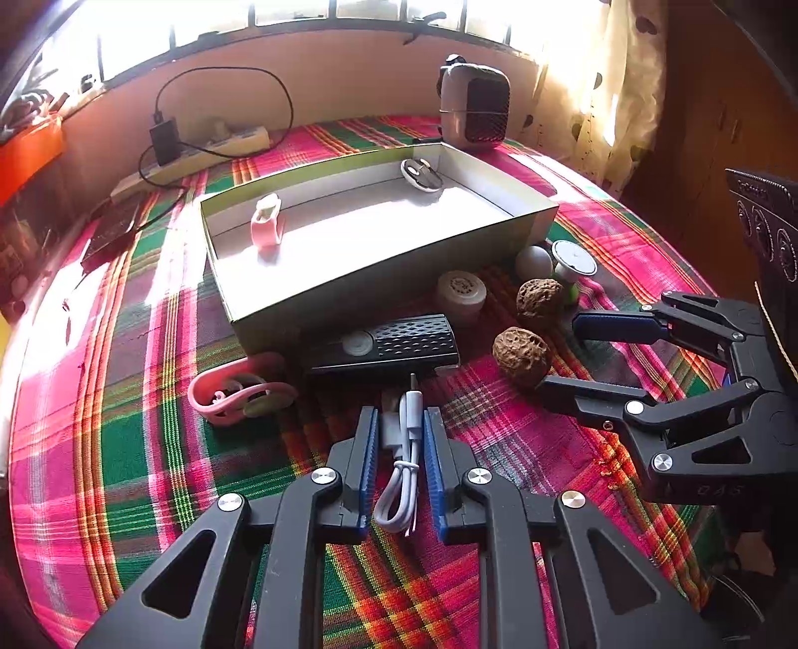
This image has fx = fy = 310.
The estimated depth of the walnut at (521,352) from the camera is 13.1 cm.
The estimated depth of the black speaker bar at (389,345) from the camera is 12.9 cm.
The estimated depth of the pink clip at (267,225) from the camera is 18.5 cm.
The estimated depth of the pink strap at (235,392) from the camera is 12.1 cm.
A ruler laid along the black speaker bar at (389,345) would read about 6.6 cm.
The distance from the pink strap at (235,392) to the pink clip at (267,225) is 12.0 cm.
